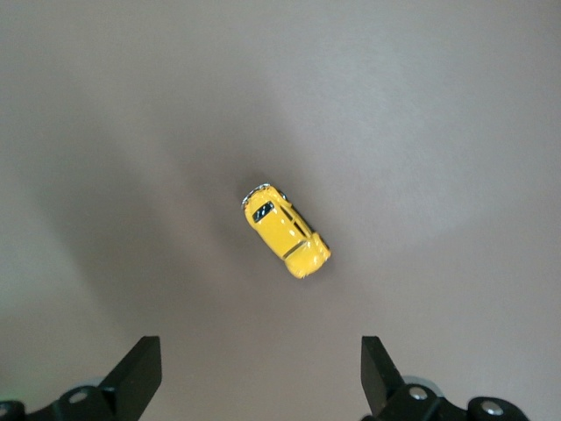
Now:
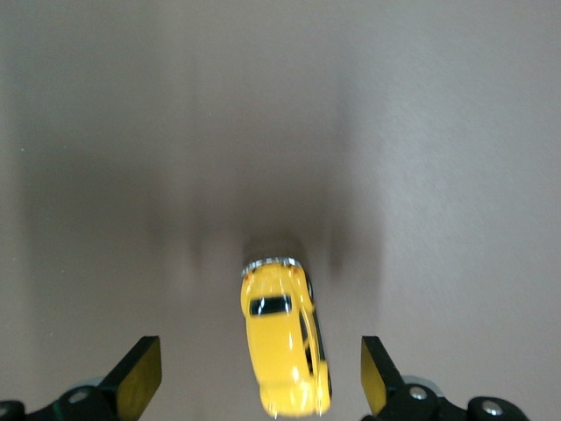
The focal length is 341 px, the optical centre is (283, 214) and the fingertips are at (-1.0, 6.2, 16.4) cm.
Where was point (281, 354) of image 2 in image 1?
[283, 233]
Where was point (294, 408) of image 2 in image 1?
[311, 264]
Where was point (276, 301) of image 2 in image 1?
[264, 207]
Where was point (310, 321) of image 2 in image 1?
[291, 210]
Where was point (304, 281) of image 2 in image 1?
[276, 191]
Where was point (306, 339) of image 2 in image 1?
[292, 219]
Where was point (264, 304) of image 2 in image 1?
[259, 212]
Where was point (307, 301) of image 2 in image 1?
[283, 200]
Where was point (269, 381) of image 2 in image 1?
[286, 253]
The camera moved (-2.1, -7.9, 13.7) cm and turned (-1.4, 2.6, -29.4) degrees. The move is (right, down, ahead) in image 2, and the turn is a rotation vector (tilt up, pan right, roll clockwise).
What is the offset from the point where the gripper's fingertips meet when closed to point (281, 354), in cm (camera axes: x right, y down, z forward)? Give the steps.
Same point in image 1: (283, 233)
Lens distortion: small
Corrected for the turn = (283, 233) rotated by (1.4, -2.6, 29.4) degrees = (261, 219)
Shift in y = 219 - 354 = -135 px
Pixels from centre = 219 - 214 = 5 px
Depth = (focal length * move down - pixels from centre * move ahead) / shift = (341 * (-7.9) - 5 * 13.7) / (-135) = (-2693.9 - 68.5) / (-135) = -2762.4 / (-135) = 20.5 cm
Right of the camera = (x - centre x) * depth / focal length = (281 - 283) * 20.5 / 341 = -0.1 cm
Down from the camera = (y - centre y) * depth / focal length = (354 - 214) * 20.5 / 341 = 8.4 cm
From the fingertips = (right, down, depth) - fingertips = (-0.1, 8.4, 20.5) - (-1.0, 6.2, 16.4) = (0.9, 2.2, 4.1) cm
If I closed now, would that point be between the fingertips? no
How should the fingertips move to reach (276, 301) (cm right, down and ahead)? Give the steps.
Same point in image 1: (264, 207)
Lens distortion: small
Corrected for the turn = (264, 207) rotated by (1.4, -2.6, 29.4) degrees = (257, 187)
Shift in y = 187 - 301 = -114 px
Pixels from centre = 187 - 214 = -27 px
Depth = (focal length * move down - pixels from centre * move ahead) / shift = (341 * (-7.9) - (-27) * 13.7) / (-114) = (-2693.9 - (-369.9)) / (-114) = -2324 / (-114) = 20.4 cm
Right of the camera = (x - centre x) * depth / focal length = (276 - 283) * 20.4 / 341 = -0.4 cm
Down from the camera = (y - centre y) * depth / focal length = (301 - 214) * 20.4 / 341 = 5.2 cm
From the fingertips = (right, down, depth) - fingertips = (-0.4, 5.2, 20.4) - (-1.0, 6.2, 16.4) = (0.6, -1.0, 4.0) cm
If I closed now, would that point be between the fingertips? no
